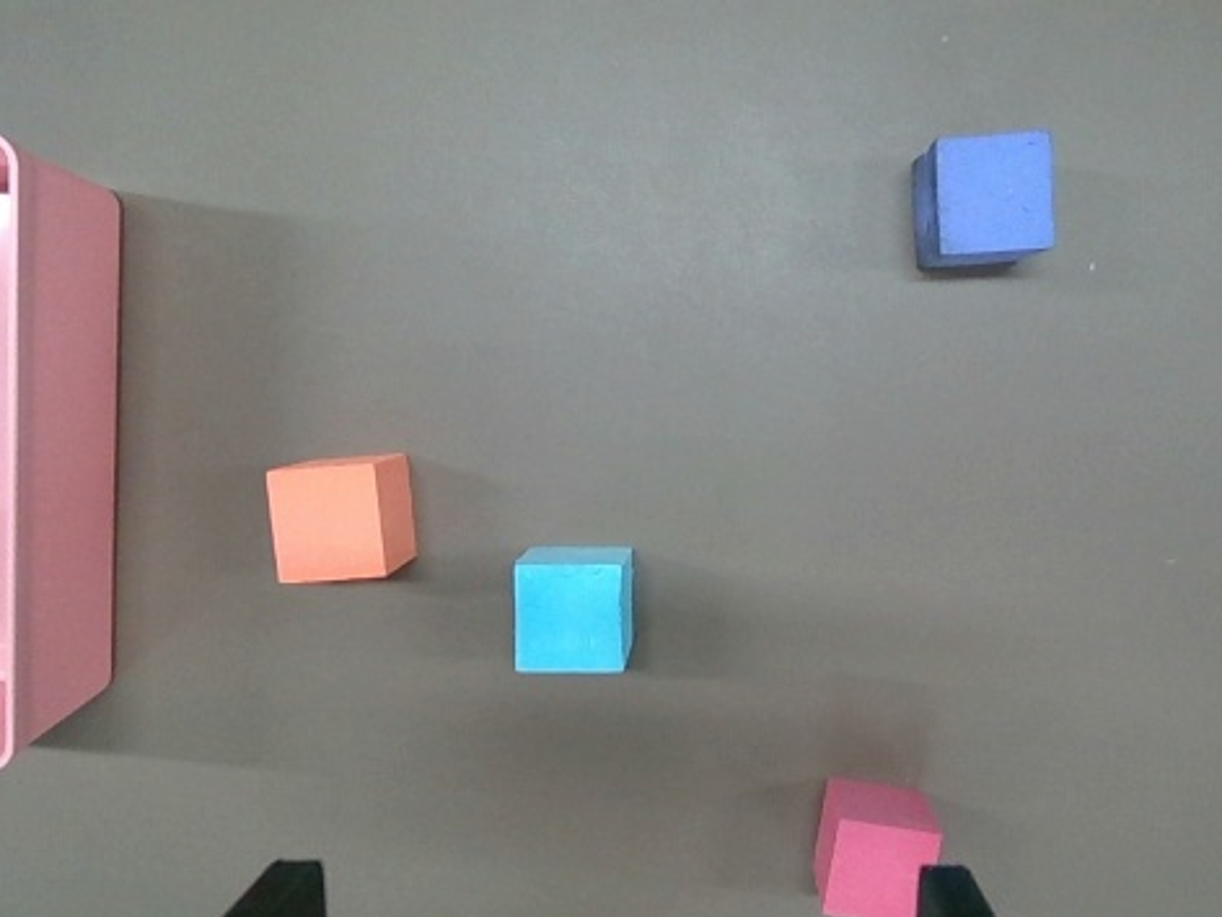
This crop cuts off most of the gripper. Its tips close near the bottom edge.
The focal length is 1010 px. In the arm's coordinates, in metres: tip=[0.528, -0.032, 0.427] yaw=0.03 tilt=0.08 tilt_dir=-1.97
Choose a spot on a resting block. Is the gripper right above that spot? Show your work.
Resting block: pixel (878, 832)
Going straight down, the gripper lands at: (696, 495)
Gap right in the image ≈ 0.100 m
Gap up in the image ≈ -0.179 m
Image right, in the arm's axes = (cos(yaw), sin(yaw)) = (cos(0.03), sin(0.03)) = (1.000, 0.030)
Image up, in the arm's axes = (-sin(yaw), cos(yaw)) = (-0.030, 1.000)
Move = gap right * image right + gap up * image up = 0.100 * (1.000, 0.030) + (-0.179) * (-0.030, 1.000) = (0.105, -0.176) m
New position = tip + move = (0.528, -0.032) + (0.105, -0.176) = (0.633, -0.208) m
Distance to move = sqrt(0.105^2 + (-0.176)^2) = 0.205 m
Lined up (within 0.02 m)? 0.205 >= 0.02, so no
